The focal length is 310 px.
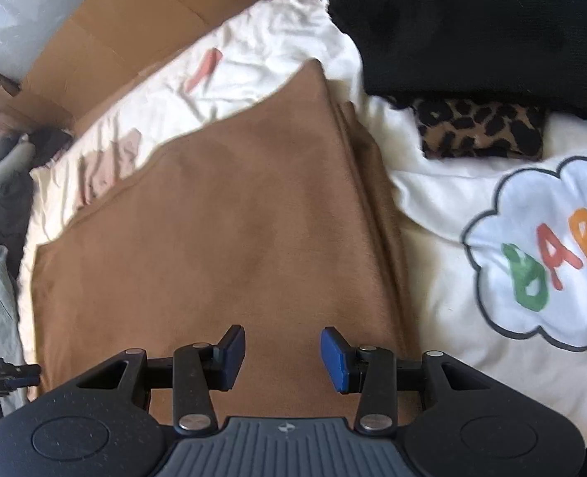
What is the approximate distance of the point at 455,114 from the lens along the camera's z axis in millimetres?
182

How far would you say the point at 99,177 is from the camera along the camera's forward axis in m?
0.392

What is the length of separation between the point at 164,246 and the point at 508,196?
28.1 centimetres

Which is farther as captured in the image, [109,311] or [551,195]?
[109,311]

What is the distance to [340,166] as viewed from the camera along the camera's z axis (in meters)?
0.197

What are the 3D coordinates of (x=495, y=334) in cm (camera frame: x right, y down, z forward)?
(12.1, 5.4, 15.0)

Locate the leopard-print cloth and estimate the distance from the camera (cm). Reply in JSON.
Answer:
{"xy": [482, 128], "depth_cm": 17.2}

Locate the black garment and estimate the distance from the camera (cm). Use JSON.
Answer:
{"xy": [478, 33], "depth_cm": 14.2}

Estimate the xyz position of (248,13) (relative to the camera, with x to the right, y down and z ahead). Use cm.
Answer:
(-6.6, -33.3, 36.5)

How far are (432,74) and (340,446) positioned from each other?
21.4 cm

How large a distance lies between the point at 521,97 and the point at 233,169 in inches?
9.01

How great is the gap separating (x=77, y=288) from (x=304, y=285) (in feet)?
1.091

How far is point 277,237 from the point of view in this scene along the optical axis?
8.35 inches

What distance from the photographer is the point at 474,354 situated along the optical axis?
15.2 cm

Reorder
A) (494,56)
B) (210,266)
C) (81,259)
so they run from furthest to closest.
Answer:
(81,259) → (210,266) → (494,56)

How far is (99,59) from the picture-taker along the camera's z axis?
0.477 m

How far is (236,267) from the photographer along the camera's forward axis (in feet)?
0.730

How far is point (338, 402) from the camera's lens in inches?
6.43

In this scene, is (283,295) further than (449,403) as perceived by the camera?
Yes
